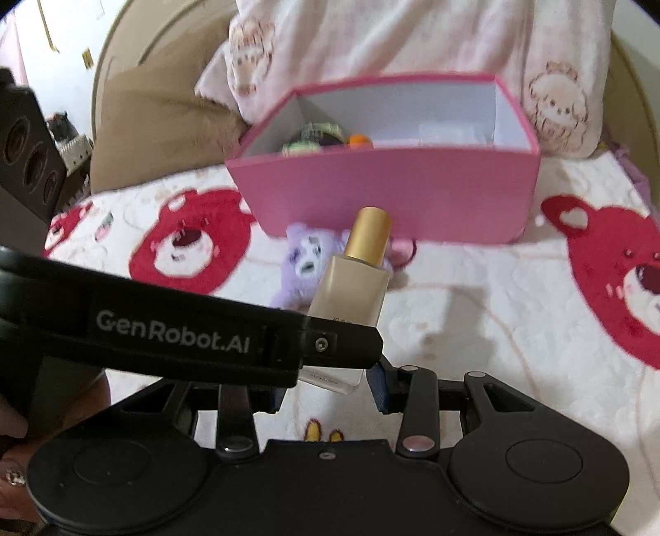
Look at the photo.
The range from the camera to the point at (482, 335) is 0.22 meters.
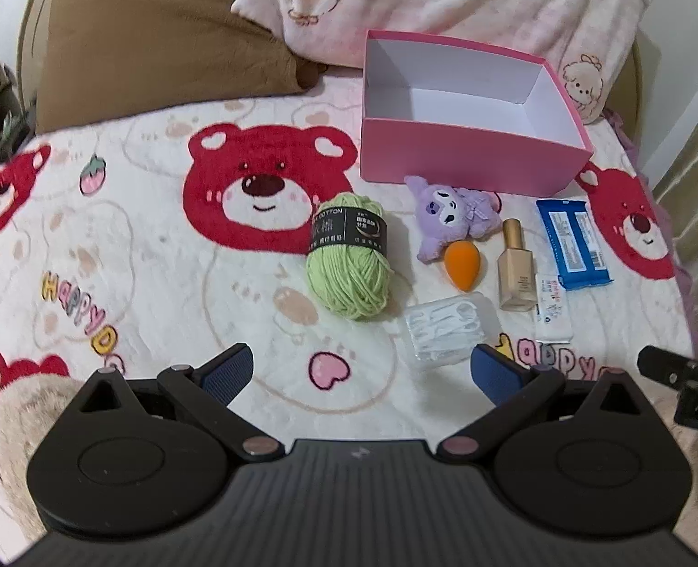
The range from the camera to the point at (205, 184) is 0.41 meters.
